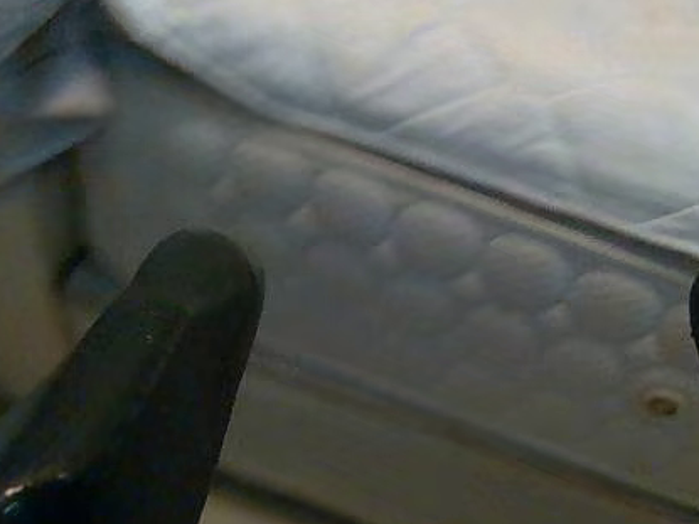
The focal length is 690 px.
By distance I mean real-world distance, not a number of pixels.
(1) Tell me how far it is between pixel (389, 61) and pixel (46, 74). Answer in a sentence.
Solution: The distance of pixel (389, 61) from pixel (46, 74) is about 23.8cm.
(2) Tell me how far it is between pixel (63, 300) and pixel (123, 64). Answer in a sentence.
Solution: The distance of pixel (63, 300) from pixel (123, 64) is about 27.2cm.
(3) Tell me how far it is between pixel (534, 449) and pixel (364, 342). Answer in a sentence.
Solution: The distance of pixel (534, 449) from pixel (364, 342) is about 17.1cm.
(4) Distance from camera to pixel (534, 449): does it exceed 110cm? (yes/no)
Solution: No.
